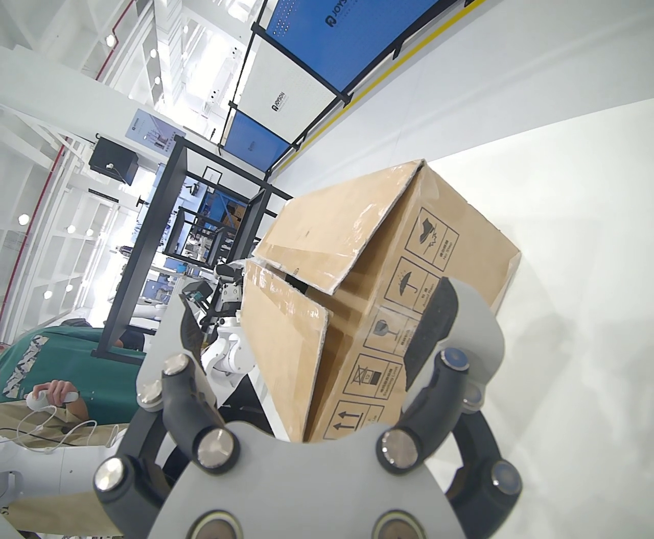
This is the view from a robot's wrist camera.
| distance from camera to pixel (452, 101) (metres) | 1.4 |
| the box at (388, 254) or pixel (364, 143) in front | box at (388, 254) |
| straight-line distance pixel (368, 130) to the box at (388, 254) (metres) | 2.3 |
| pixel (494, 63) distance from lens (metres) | 1.2 |
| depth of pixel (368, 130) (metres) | 2.1 |
